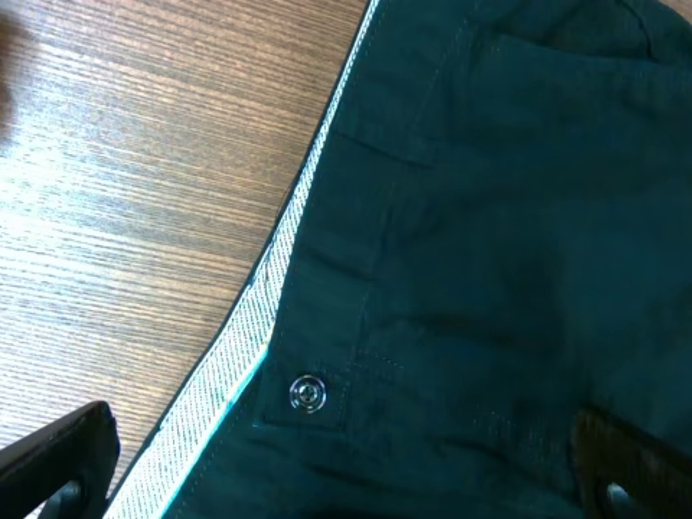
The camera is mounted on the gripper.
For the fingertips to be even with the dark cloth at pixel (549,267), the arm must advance 12.6 cm.
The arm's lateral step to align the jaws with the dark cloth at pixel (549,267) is 9.6 cm to the right.
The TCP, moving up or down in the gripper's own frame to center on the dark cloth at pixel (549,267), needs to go 2.7 cm down.
